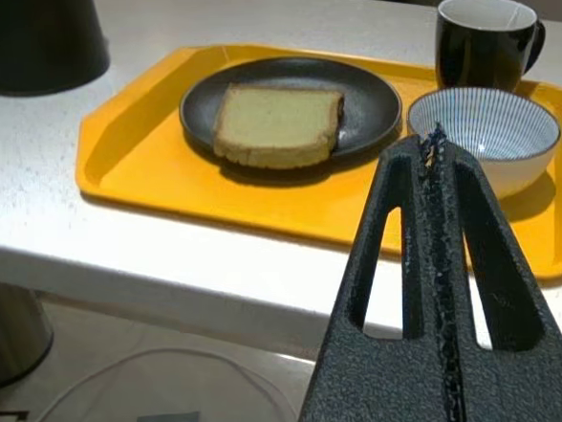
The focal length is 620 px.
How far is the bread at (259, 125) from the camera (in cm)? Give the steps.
Physical size ≈ 10.2 cm
Opposite edges: (215, 123), (336, 131)
Size in pixels = sqrt((336 - 215)^2 + (131 - 123)^2) = 121 px
Depth = focal length * physical size / size in pixels = 620 * 10.2 / 121 = 52.3 cm
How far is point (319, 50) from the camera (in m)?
0.719
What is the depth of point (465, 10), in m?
0.576
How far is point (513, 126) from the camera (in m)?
0.497
